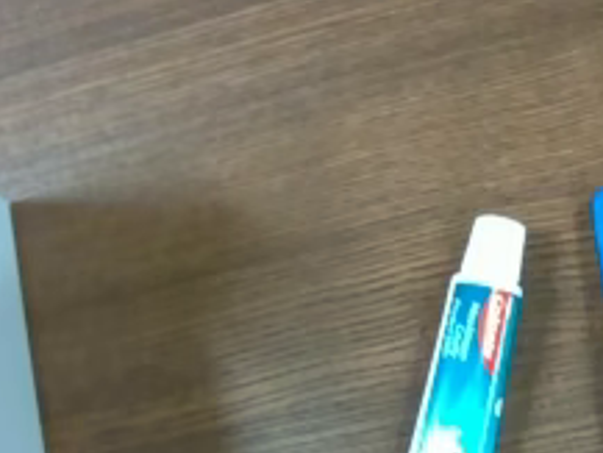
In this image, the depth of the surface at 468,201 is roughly 29.4 cm.
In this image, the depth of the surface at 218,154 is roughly 33.3 cm.
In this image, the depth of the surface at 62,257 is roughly 34.1 cm.
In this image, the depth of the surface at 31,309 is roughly 33.7 cm.
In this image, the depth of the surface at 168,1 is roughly 36.4 cm.
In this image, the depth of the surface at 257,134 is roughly 33.1 cm.
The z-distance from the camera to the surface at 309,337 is 29.7 cm.
